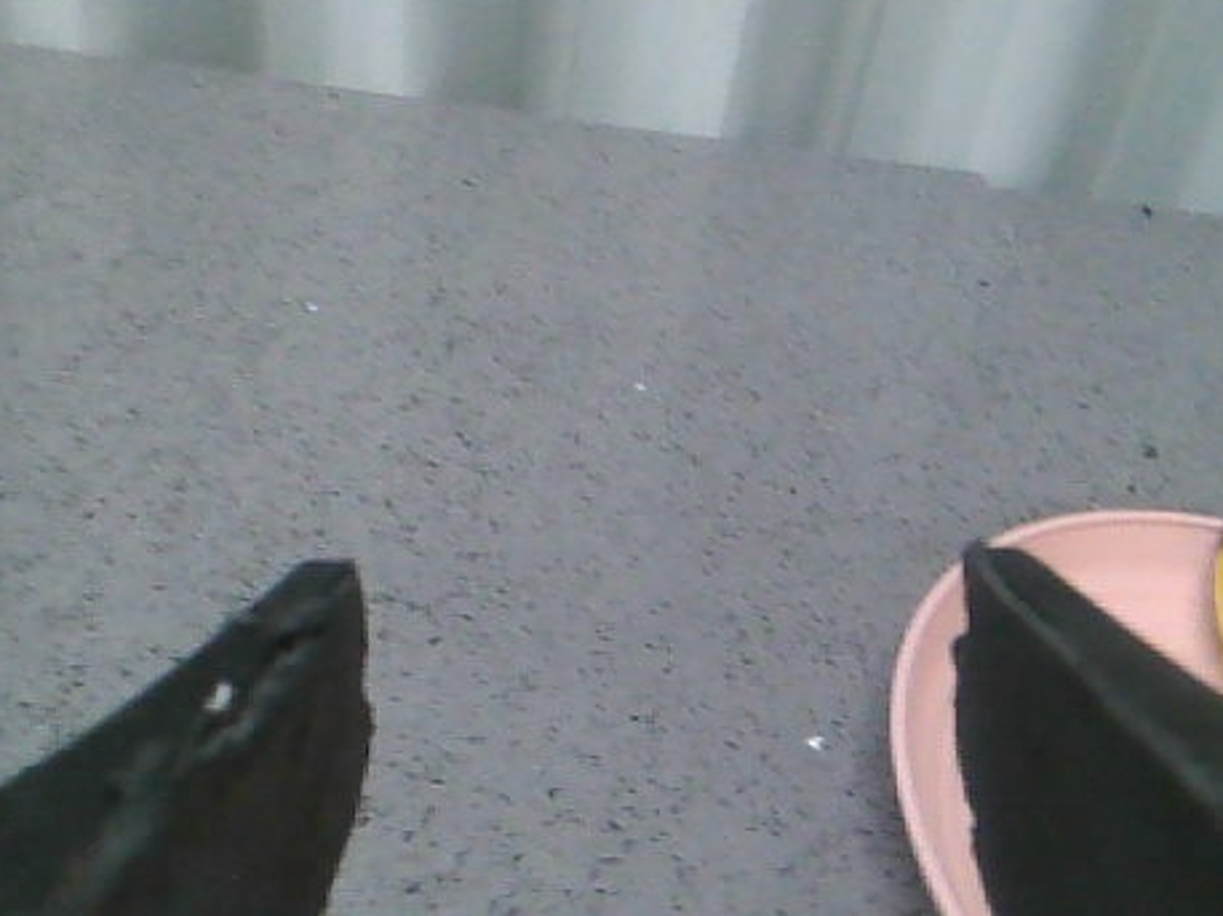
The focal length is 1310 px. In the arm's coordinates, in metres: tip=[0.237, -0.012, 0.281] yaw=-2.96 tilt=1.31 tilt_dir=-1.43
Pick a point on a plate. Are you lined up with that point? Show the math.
Plate: pixel (1144, 562)
Where the gripper would land if it went straight down: below the picture
Offset right in the picture ≈ 0.175 m
Offset up in the picture ≈ 0.199 m
Picture right, in the arm's axes = (cos(yaw), sin(yaw)) = (cos(-2.96), sin(-2.96)) = (-0.984, -0.181)
Picture up, in the arm's axes = (-sin(yaw), cos(yaw)) = (0.181, -0.984)
Move = offset right × picture right + offset up × picture up = 0.175 × (-0.984, -0.181) + 0.199 × (0.181, -0.984) = (-0.136, -0.227) m
Target = tip + move = (0.237, -0.012) + (-0.136, -0.227) = (0.101, -0.239) m
Distance to move = √((-0.136)² + (-0.227)²) = 0.265 m
Lined up (within 0.02 m)? 0.265 ≥ 0.02, so no
